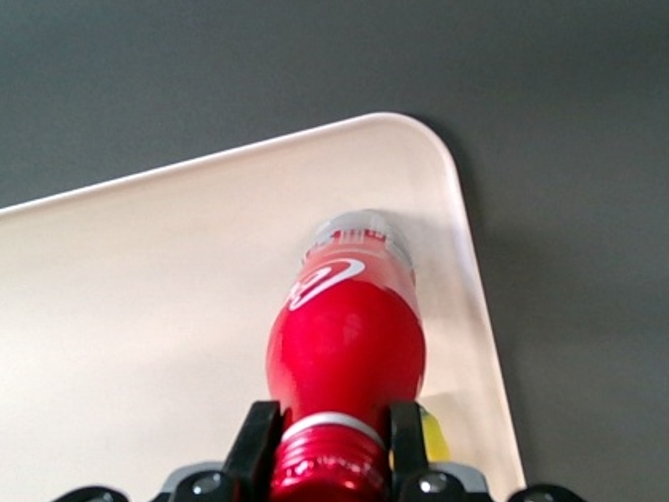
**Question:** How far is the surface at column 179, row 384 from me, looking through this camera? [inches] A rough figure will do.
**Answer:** 13

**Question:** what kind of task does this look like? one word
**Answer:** pick-and-place

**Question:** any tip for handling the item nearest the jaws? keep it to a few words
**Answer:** grip gently, keep it from rolling

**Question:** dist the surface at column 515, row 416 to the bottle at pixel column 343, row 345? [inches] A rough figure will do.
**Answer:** 7

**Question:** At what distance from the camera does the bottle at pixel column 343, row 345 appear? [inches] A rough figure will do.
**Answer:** 6

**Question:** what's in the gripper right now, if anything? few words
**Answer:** a red bottle with white lettering

